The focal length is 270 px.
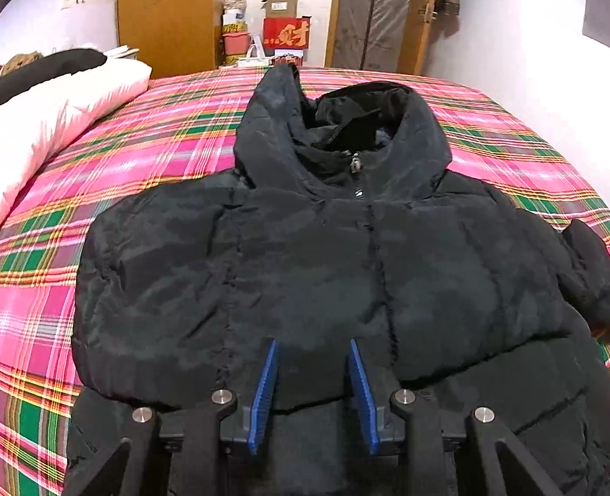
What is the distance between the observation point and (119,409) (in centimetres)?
10.7

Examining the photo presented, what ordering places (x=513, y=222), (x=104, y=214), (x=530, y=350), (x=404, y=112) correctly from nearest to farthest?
(x=530, y=350) < (x=104, y=214) < (x=513, y=222) < (x=404, y=112)

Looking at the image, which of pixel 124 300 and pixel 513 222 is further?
pixel 513 222

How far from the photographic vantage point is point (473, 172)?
376mm

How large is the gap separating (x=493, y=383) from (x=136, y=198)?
0.980ft

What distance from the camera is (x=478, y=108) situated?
2.139 feet

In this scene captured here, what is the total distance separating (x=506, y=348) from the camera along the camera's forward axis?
0.142 metres

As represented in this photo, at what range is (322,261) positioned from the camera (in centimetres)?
16.3

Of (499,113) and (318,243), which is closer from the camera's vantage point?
(318,243)

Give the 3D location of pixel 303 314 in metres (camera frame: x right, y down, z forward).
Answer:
(-0.001, 0.035, 0.141)

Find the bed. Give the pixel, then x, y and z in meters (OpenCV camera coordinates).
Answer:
[149,148], at (-0.259, -0.171, 0.377)

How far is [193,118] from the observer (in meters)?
0.467

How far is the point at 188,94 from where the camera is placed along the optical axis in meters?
0.618

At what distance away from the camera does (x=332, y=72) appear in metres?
0.813

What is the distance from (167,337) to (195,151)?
30.9cm

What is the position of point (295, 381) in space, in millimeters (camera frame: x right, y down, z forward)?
(-5, 66, 122)

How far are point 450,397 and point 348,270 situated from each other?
105mm

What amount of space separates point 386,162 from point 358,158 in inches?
1.35
